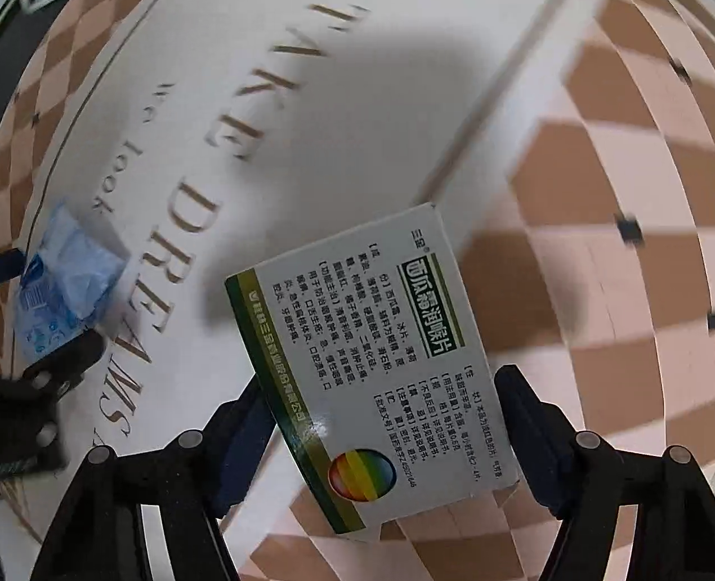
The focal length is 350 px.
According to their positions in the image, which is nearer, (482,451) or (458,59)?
(482,451)

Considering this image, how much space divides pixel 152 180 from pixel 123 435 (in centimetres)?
15.0

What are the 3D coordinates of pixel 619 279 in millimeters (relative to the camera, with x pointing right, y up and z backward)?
(115, 4, -123)

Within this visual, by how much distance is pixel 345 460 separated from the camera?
0.091m

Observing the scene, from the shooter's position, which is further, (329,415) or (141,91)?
(141,91)

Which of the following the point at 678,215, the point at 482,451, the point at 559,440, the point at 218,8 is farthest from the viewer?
the point at 218,8

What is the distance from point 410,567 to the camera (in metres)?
0.147

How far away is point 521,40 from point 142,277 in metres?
0.220

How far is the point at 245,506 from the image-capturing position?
156mm

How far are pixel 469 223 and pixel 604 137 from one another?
0.082 m

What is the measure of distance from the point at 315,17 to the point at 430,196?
0.362 feet

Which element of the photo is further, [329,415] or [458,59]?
[458,59]

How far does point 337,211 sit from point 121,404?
0.167 m

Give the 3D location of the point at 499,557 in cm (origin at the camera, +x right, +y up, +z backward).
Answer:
(7.4, -15.0, -13.9)

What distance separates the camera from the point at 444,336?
8.7 centimetres

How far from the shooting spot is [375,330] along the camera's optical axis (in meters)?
0.088

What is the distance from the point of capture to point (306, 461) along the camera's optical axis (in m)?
0.092

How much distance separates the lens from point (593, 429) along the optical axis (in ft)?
0.422

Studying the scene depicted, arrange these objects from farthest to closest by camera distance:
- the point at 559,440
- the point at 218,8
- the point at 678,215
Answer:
the point at 218,8
the point at 678,215
the point at 559,440

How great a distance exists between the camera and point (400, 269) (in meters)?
0.087

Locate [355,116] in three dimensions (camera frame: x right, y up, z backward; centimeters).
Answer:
(-0.2, 7.3, -13.4)

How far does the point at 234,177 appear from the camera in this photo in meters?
0.143

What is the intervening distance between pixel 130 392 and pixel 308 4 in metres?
0.228
